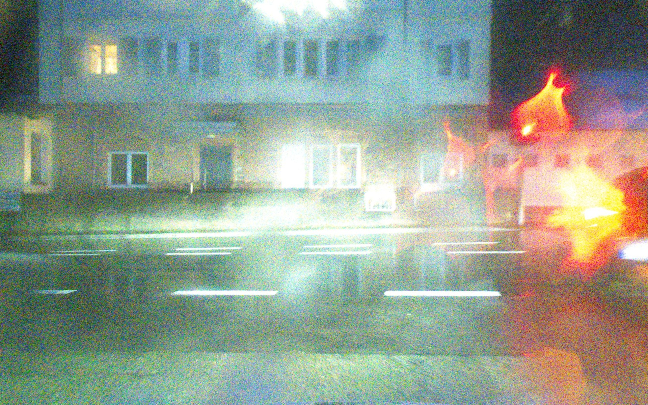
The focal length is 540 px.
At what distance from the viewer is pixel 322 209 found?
16.7 m

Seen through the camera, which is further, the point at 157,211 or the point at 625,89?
the point at 625,89

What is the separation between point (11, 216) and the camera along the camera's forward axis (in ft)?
55.7

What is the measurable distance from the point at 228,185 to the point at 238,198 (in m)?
3.24

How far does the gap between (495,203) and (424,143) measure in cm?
397

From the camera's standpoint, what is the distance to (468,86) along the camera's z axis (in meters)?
19.3

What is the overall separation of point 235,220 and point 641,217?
1253cm

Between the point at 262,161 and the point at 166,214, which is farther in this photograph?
the point at 262,161

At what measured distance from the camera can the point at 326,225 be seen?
54.2 ft

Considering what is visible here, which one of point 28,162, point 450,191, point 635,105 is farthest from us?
point 635,105

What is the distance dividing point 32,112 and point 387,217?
479 inches

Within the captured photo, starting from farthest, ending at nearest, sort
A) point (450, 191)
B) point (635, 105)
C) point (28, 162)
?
1. point (635, 105)
2. point (28, 162)
3. point (450, 191)

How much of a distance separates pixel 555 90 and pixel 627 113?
3.62 meters

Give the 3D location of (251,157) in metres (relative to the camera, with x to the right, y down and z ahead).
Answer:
(-2.79, -1.44, 19.51)

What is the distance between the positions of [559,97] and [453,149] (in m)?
11.5

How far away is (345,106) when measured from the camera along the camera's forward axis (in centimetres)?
1938

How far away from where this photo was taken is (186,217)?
1682 centimetres

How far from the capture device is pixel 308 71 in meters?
19.5

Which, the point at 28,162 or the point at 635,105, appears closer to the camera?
the point at 28,162

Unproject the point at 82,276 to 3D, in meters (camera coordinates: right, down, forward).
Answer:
(-8.92, 2.68, 19.71)

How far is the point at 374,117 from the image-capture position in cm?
1937

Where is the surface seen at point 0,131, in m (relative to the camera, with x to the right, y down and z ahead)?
(-11.02, -2.17, 18.25)

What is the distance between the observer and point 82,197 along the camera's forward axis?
17.0 metres
